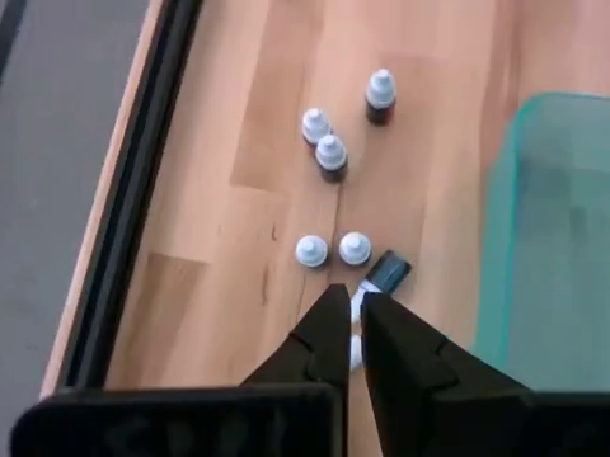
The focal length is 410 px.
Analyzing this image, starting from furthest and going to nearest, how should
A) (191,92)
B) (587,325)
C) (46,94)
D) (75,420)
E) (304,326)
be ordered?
(46,94)
(191,92)
(587,325)
(304,326)
(75,420)

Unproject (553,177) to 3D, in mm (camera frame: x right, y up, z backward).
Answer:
(158, 33, -254)

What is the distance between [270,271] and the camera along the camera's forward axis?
0.876 feet

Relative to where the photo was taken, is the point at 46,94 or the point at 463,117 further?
the point at 46,94

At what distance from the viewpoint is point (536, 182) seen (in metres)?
0.255

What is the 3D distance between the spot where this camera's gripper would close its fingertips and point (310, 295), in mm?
153

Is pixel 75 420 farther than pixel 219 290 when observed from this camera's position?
No

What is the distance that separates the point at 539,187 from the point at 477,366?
9.10 inches

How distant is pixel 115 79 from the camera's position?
4.338 ft

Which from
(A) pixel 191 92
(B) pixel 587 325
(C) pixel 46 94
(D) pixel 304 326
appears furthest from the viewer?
(C) pixel 46 94

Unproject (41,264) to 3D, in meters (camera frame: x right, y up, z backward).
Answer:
(-0.775, -0.107, -1.232)

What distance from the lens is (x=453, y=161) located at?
266 millimetres

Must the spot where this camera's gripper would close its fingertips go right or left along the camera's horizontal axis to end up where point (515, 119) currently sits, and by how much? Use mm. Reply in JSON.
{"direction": "right", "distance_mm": 91}

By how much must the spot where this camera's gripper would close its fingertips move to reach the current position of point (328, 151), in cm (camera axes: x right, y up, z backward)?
(-0.1, 6.4, -12.7)

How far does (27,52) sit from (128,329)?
1.518 metres

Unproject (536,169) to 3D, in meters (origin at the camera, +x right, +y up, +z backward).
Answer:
(0.149, 0.038, -0.257)

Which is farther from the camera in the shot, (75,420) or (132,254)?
(132,254)

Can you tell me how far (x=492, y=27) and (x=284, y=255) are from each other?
21.5 centimetres

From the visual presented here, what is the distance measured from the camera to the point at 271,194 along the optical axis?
0.278m

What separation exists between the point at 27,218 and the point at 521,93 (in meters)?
1.402

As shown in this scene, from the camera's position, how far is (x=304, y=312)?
0.258m

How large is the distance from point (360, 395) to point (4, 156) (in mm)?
1487

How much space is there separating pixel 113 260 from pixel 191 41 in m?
0.170

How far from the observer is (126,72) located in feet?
4.330

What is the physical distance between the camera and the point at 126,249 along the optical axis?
0.896 ft

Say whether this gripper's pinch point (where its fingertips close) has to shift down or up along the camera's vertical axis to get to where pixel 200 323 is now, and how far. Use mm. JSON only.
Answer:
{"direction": "down", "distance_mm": 41}

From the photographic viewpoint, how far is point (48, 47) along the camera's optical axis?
4.528ft
